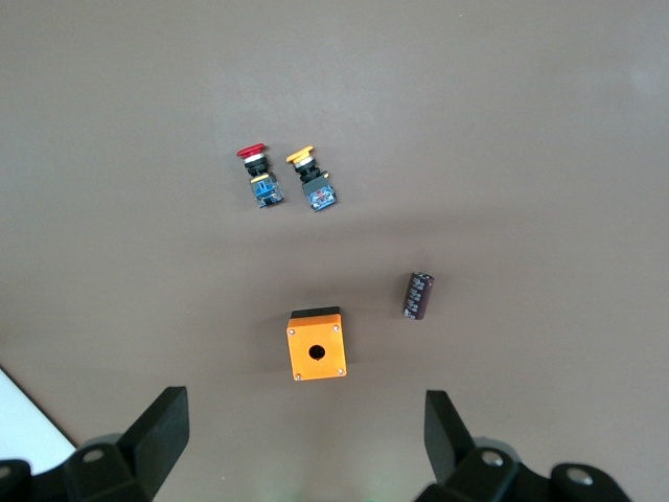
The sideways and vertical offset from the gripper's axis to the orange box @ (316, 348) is 14 mm left and 115 mm down.
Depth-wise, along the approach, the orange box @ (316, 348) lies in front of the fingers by 376 mm.
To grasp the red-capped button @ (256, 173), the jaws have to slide left.
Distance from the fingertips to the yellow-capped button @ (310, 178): 394 mm.
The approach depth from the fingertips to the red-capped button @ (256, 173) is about 374 mm.
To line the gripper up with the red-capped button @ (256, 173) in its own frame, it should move 89 mm left and 120 mm up.
